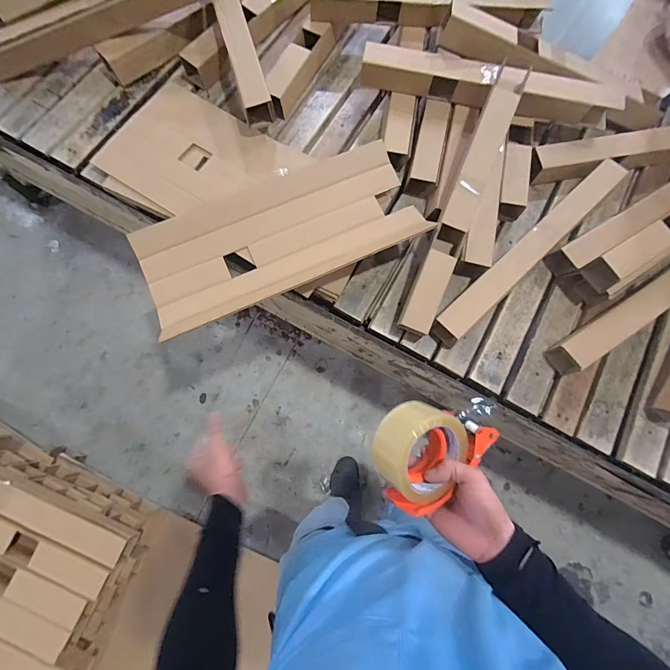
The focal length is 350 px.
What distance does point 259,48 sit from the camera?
1.047 metres

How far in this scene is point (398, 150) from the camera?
94.2 cm

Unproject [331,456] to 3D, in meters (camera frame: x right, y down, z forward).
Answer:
(-0.013, 0.470, 1.350)

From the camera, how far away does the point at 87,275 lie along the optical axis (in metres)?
1.418

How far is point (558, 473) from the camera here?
4.283ft

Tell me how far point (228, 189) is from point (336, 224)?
0.993 ft

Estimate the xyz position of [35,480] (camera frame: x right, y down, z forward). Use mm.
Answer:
(-871, 423, 1013)

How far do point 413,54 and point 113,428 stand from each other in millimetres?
1583

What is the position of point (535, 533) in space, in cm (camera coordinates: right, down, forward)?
(74.8, 73.8, 129.8)

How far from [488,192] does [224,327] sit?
1064mm

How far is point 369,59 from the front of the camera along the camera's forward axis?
92.3 centimetres

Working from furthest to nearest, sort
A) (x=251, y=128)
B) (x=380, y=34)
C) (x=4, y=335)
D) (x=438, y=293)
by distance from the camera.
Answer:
(x=4, y=335) → (x=380, y=34) → (x=251, y=128) → (x=438, y=293)

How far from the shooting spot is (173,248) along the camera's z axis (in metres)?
0.873

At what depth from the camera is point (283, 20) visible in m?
1.049

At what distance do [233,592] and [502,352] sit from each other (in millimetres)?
775

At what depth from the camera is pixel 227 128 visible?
0.951m

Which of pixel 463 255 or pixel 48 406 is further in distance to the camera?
pixel 48 406

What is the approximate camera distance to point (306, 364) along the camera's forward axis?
1419 millimetres

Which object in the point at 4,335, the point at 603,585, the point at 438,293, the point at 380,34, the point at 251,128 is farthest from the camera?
the point at 4,335

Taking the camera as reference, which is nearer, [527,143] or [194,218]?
[194,218]

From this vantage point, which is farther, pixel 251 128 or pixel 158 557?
pixel 158 557

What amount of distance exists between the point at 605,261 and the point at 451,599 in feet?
2.786

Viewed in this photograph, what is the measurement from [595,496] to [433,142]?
1.438m
